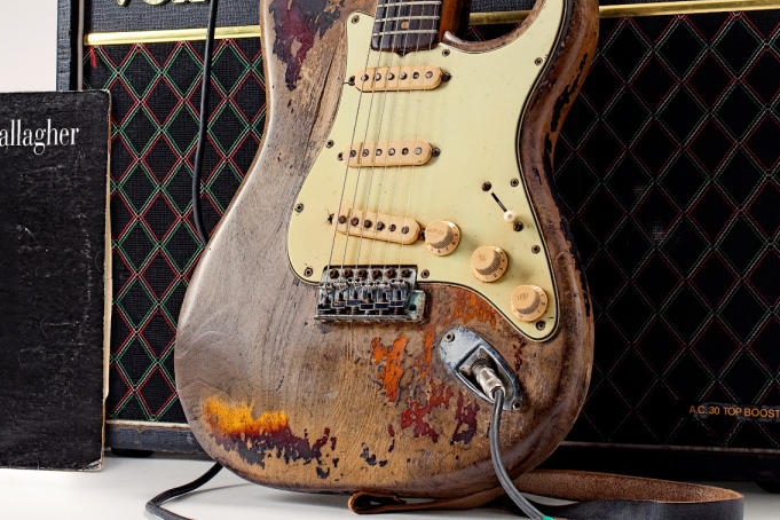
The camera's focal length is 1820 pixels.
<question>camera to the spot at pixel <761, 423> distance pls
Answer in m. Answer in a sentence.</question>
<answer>Measured from the camera, the spot at pixel <761, 423> is 1.5 m away.</answer>
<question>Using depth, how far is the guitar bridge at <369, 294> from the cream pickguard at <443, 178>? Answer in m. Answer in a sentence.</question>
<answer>The actual distance between the guitar bridge at <369, 294> and the cream pickguard at <443, 178> is close to 0.1 m.</answer>
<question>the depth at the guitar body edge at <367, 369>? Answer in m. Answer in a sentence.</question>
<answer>From where the picture was taken, the guitar body edge at <367, 369> is about 1.4 m away.</answer>
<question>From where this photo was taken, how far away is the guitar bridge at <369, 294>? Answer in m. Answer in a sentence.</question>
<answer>The guitar bridge at <369, 294> is at a depth of 1.4 m.</answer>
